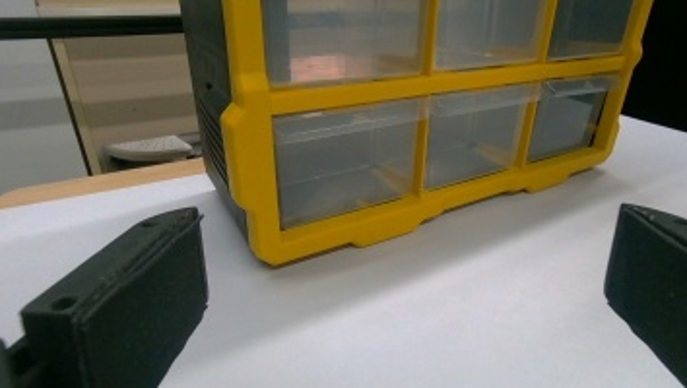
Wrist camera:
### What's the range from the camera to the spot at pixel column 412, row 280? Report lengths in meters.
0.280m

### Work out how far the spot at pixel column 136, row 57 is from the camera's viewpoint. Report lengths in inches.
52.1in

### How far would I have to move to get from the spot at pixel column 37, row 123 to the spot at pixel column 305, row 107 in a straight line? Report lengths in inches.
52.3in

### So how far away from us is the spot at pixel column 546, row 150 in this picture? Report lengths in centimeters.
40.4cm

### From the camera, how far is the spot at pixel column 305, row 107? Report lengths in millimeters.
253mm

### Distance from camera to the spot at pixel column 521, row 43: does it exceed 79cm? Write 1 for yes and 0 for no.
0

